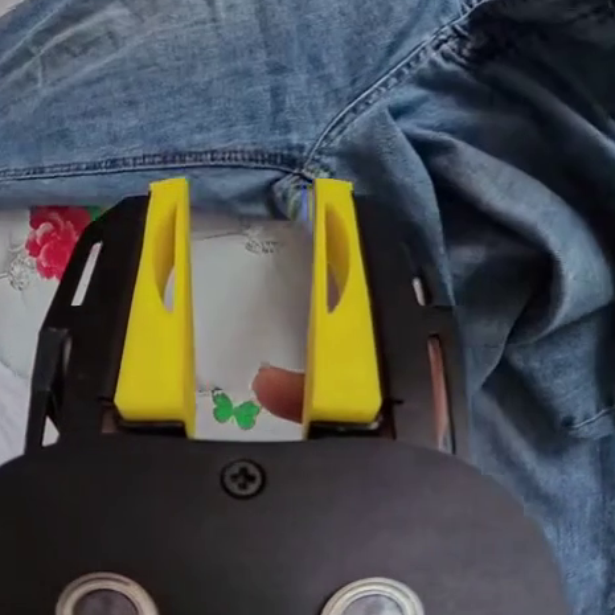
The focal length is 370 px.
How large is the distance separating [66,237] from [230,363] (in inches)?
7.58

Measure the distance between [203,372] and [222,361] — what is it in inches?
0.76

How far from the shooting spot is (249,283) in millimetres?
278

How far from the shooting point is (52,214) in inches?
11.63

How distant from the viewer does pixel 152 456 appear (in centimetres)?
5.3

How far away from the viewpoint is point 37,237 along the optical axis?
30.0 cm

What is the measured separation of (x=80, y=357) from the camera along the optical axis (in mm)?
67

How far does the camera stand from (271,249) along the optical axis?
0.896 feet

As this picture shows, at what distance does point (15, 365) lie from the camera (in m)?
0.317

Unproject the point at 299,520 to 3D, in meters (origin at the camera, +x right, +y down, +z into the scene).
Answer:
(0.000, 0.031, 0.052)

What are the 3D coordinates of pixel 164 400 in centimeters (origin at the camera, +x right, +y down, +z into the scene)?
(-2.5, 1.8, 6.6)

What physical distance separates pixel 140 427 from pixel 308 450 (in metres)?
0.031

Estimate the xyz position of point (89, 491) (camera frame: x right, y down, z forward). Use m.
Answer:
(-0.030, 0.030, 0.048)

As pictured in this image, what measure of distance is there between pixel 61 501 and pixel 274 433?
0.823 ft

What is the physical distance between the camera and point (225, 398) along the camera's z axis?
11.47 inches

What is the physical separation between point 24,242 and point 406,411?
389 mm

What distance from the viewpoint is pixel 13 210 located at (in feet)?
0.992
